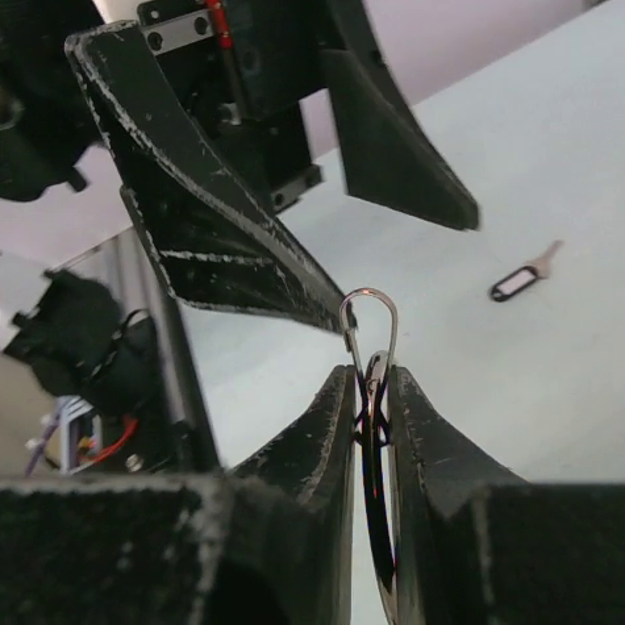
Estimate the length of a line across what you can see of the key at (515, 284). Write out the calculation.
Real span ≈ 6.9 cm
Edge pixels: (493, 300), (553, 257)
Span in the image = sqrt((553 - 493)^2 + (300 - 257)^2) = 74 px
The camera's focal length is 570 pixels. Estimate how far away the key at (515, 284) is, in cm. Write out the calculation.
Depth = focal length * real span / span in the image = 570 * 6.9 / 74 = 53.1 cm
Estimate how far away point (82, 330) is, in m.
0.471
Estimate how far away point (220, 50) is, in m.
0.218
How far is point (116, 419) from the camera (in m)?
0.535
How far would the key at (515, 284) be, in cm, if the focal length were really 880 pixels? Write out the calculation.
Depth = focal length * real span / span in the image = 880 * 6.9 / 74 = 82.1 cm
